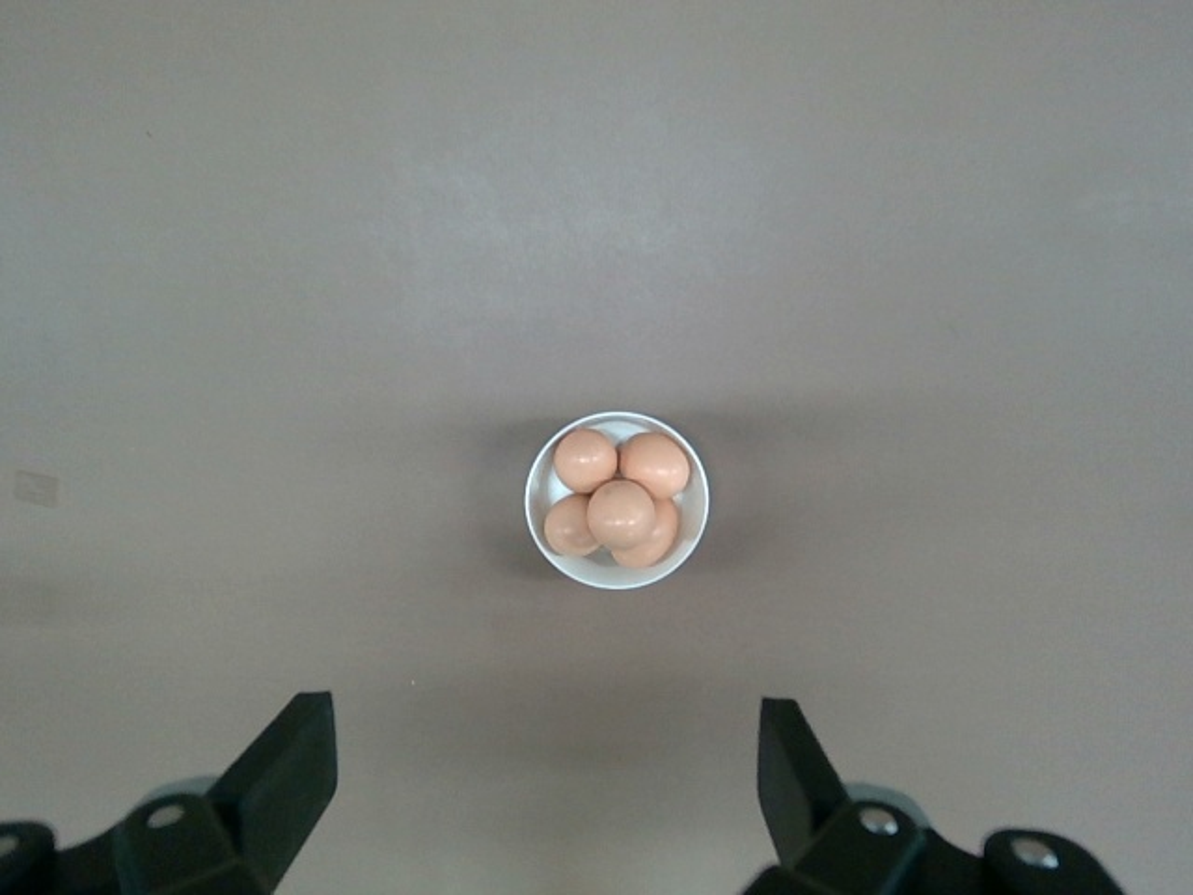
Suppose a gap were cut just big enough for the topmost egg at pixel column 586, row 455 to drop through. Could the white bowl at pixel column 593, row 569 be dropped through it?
No

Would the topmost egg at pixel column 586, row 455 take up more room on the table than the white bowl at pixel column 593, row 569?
No

